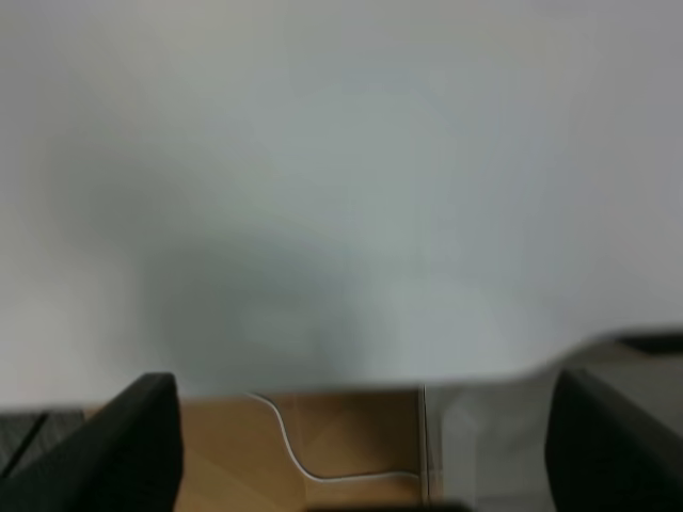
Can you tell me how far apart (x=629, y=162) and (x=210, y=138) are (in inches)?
5.84

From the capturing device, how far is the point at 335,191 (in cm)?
23.6

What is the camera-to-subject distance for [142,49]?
228mm

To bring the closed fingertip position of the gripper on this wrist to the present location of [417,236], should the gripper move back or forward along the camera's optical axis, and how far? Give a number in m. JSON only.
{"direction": "forward", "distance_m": 0.116}

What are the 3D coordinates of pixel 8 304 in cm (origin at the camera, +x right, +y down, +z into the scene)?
(-13.1, 1.7, 25.2)

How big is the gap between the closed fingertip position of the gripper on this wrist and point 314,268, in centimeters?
12.5

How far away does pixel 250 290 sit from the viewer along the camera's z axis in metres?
0.25

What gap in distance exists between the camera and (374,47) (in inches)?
8.82

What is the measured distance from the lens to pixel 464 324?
0.831 ft

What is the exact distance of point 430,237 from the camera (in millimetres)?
240

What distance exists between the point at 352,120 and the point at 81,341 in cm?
13.8

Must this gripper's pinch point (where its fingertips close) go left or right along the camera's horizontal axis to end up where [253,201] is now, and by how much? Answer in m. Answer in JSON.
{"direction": "left", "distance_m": 0.038}

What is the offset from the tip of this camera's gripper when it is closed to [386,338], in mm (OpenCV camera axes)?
(12, 1, 133)

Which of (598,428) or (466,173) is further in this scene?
(466,173)

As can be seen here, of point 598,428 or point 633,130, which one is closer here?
point 598,428

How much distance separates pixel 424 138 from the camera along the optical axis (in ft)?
0.76

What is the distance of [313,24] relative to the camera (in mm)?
223

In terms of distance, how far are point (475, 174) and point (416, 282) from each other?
4.6 cm

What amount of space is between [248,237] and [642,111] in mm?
146

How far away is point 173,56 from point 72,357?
0.12m

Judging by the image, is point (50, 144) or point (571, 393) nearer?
point (571, 393)

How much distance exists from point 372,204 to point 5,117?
13.6 cm

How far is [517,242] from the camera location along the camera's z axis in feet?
0.79

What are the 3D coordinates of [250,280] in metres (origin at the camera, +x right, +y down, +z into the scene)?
(-0.037, 0.008, 0.247)

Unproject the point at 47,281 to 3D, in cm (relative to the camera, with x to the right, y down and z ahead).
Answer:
(-11.4, 0.8, 24.9)
